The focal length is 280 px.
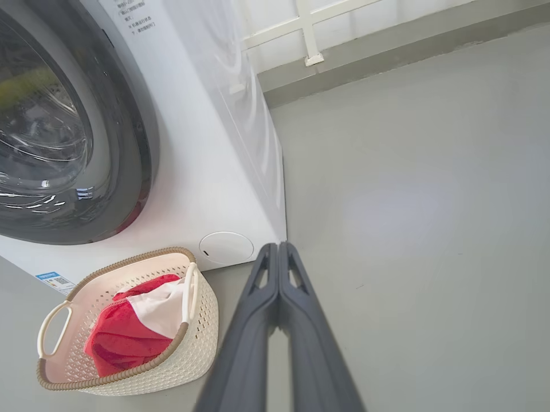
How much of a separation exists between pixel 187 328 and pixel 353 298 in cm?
26.1

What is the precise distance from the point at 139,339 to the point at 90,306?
0.19m

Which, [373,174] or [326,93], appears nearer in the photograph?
[373,174]

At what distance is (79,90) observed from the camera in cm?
29.8

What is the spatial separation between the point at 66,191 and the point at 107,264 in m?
0.20

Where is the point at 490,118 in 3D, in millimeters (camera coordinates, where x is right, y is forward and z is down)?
(503, 649, -204)

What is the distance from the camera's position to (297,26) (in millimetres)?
964

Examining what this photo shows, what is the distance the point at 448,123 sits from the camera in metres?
0.69

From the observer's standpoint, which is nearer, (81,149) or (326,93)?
(81,149)

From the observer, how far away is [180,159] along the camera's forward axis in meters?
0.39

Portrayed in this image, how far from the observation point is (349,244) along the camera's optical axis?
536mm

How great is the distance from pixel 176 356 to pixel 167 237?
0.21 meters

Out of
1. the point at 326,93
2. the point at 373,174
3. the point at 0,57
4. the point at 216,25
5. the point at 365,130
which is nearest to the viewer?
the point at 0,57

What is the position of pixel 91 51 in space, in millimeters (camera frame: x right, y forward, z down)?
(-176, 258, -150)

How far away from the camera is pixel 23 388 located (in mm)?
543

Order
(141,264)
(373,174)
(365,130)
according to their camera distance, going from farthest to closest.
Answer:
(365,130) > (373,174) > (141,264)

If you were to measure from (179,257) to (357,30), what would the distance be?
42.98 inches

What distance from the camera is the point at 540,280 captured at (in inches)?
15.06

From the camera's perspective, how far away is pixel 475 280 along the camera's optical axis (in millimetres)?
416

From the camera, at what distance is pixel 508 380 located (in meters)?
0.32

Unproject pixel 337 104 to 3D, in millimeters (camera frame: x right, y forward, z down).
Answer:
(210, 937, -341)

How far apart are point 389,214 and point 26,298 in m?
0.98
